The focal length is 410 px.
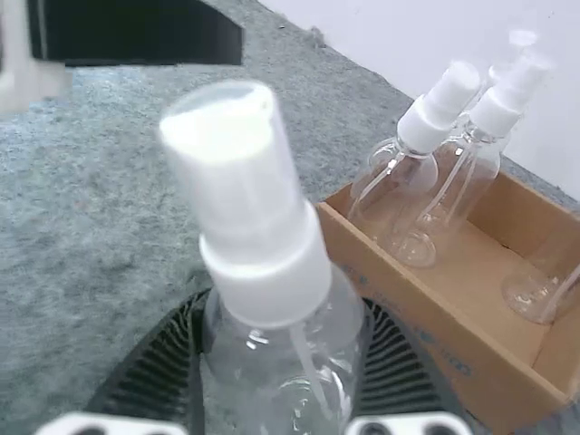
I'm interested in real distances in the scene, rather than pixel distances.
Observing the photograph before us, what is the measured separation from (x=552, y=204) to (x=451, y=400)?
0.27 metres

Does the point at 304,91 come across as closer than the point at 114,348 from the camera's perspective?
No

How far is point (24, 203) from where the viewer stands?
9.62 inches

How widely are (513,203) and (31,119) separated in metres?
0.36

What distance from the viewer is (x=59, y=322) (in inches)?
8.08

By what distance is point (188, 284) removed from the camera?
0.23 m

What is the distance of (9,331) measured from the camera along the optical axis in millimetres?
197

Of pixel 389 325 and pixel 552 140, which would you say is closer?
pixel 389 325

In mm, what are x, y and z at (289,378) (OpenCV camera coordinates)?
(-2, 41, 105)

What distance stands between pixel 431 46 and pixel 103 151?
0.35 m

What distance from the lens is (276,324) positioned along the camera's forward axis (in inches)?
3.73

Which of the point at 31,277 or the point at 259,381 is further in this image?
the point at 31,277

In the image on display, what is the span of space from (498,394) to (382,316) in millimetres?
147

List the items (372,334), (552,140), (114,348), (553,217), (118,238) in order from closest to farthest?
(372,334) < (114,348) < (118,238) < (553,217) < (552,140)

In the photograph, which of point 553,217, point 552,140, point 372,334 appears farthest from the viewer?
point 552,140

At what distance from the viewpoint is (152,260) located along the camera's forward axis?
0.24 metres

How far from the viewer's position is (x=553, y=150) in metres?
0.41

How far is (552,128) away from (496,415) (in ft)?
0.99

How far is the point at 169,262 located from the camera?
24.1 cm

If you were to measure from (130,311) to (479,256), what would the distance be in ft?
0.79

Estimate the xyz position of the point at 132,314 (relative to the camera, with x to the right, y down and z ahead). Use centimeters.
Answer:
(-8.7, 5.0, 21.5)

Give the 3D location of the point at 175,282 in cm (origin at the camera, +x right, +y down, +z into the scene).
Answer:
(-7.0, 3.7, 23.4)

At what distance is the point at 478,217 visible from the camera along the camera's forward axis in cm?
33.0
